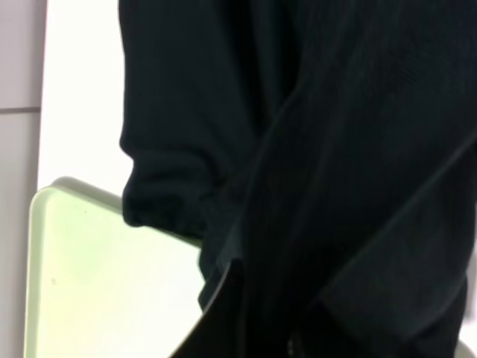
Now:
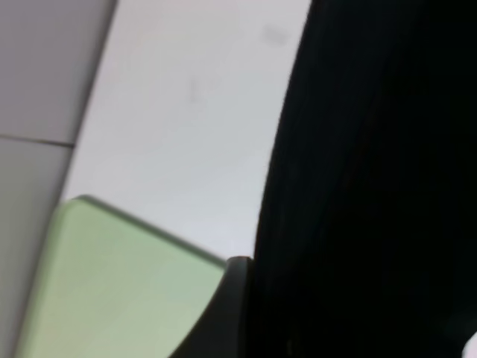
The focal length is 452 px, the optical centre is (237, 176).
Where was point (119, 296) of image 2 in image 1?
[132, 326]
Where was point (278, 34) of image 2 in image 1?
out of view
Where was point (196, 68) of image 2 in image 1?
out of view
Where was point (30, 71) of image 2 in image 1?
out of view
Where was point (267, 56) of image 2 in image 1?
out of view
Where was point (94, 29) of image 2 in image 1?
out of view
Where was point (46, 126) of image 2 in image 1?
out of view
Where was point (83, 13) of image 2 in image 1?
out of view
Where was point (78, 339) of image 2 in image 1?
out of view
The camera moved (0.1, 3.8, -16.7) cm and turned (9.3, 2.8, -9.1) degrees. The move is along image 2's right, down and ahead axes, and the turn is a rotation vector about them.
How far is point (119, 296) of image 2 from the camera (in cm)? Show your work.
Same point in image 1: (132, 326)
Lens distortion: small
Without the rotation = (132, 326) rotated by (-9.3, -2.8, 9.1) degrees = (70, 393)
Disparity in y = 393 − 296 = 97 px
Pixels from centre = 393 − 176 = 217 px
Depth = (focal length × move down − pixels from centre × move ahead) ÷ disparity = (452 × 3.8 − 217 × (-16.7)) ÷ 97 = (1717.6 − (-3623.9)) ÷ 97 = 5341.5 ÷ 97 = 55.1 cm
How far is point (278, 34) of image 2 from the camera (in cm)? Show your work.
Same point in image 1: out of view, so can't triangulate
Depth by eye ≈ 47.2 cm
